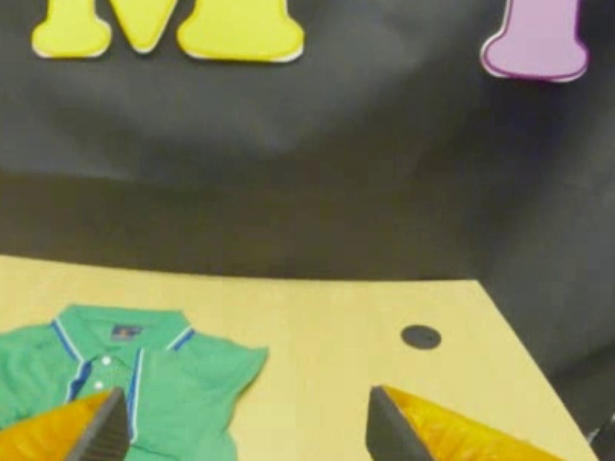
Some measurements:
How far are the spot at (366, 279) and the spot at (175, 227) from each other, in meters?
~0.303 m

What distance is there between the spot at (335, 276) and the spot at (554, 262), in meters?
~0.347 m

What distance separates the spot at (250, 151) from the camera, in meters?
~0.587 m

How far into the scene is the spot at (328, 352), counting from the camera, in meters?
~0.582 m

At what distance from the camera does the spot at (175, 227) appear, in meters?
~0.658 m

